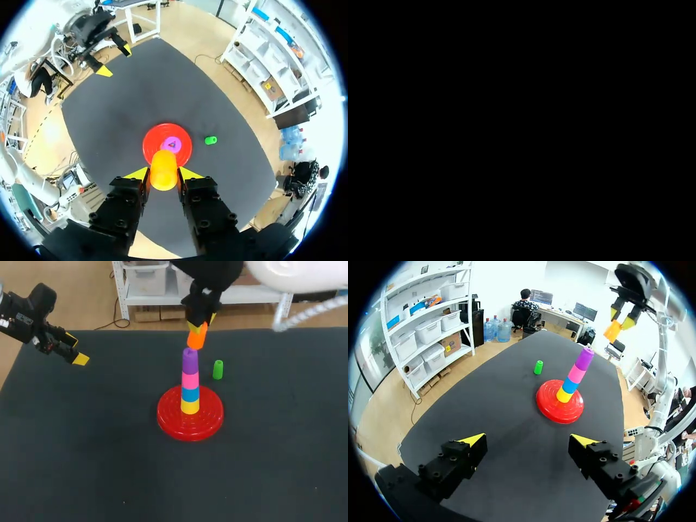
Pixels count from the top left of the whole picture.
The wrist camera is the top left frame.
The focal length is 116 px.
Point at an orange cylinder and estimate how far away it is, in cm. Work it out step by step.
Location: (163, 170)
Endpoints: (150, 170), (177, 170)
Span in the image = 177 - 150 = 27 px
Real span ≈ 2.6 cm
Distance from the camera = focal length × real span / span in the image = 116 × 2.6 / 27 = 11.2 cm
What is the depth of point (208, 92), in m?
0.456
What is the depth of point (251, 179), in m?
0.390
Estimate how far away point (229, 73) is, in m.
1.323
